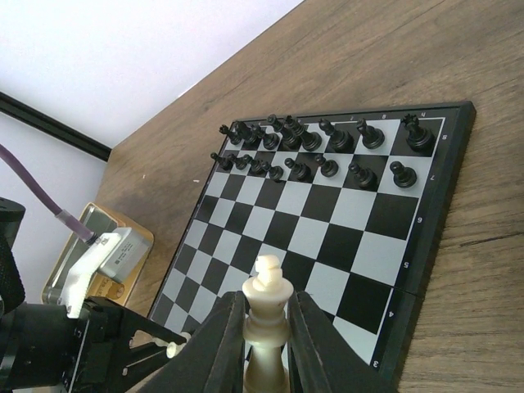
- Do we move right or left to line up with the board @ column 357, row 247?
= right
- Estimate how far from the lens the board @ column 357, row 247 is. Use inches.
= 9.3
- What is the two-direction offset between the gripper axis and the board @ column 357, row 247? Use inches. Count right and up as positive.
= [2.7, -2.5]
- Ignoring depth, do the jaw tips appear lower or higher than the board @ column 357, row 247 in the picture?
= lower
